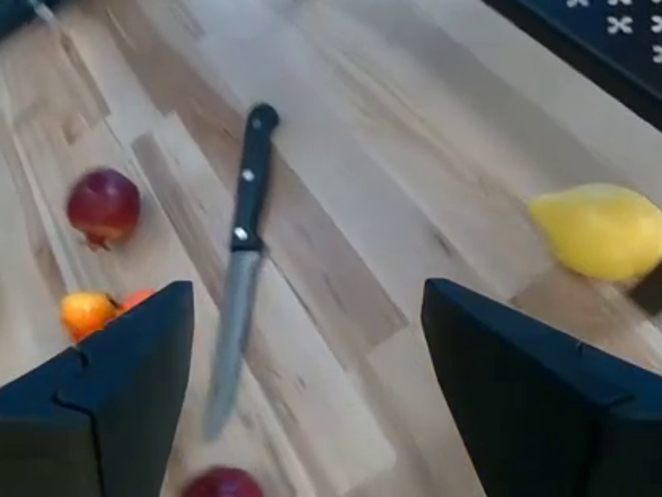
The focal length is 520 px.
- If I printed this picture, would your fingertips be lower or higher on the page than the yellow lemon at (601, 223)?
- Lower.
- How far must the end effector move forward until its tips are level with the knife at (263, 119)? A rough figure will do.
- Approximately 25 centimetres.
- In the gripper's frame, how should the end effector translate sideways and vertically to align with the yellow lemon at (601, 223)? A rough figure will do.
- 14 centimetres to the right / 3 centimetres down.
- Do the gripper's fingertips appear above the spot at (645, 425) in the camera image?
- Yes.
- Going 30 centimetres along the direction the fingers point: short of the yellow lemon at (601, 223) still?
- No.
